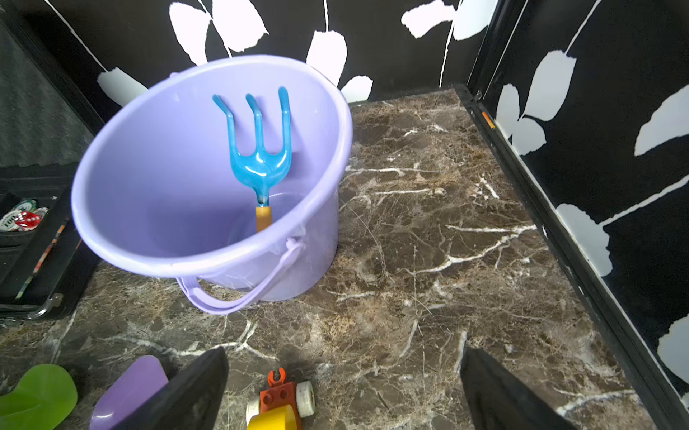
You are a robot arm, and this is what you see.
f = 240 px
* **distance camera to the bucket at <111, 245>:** 14.8 cm.
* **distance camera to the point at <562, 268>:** 29.8 cm.
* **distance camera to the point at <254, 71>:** 24.3 cm.
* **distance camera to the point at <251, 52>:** 41.2 cm.
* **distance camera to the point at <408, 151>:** 40.5 cm.
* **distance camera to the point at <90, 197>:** 17.5 cm.
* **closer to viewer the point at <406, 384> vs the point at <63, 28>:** The point at <406, 384>.
